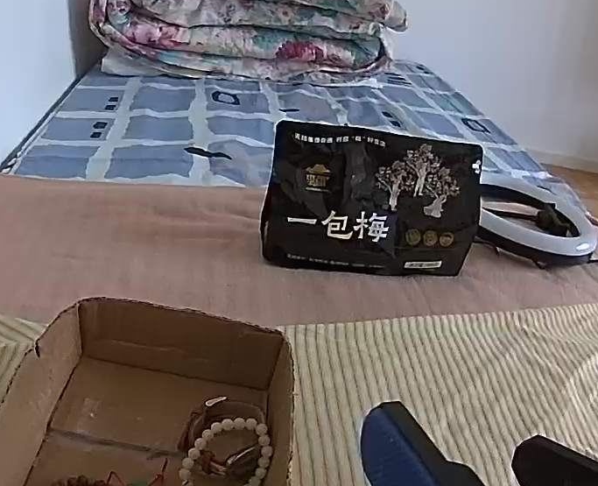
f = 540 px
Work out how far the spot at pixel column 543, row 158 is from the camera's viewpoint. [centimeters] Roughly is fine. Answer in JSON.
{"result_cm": 202}
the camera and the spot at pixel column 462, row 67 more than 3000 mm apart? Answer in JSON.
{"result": false}
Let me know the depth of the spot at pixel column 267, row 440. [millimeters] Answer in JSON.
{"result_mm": 335}
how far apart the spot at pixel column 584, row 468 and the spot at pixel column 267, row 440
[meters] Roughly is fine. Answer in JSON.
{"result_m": 0.23}
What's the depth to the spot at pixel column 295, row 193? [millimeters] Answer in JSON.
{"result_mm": 545}
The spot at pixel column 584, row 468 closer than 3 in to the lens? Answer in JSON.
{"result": false}
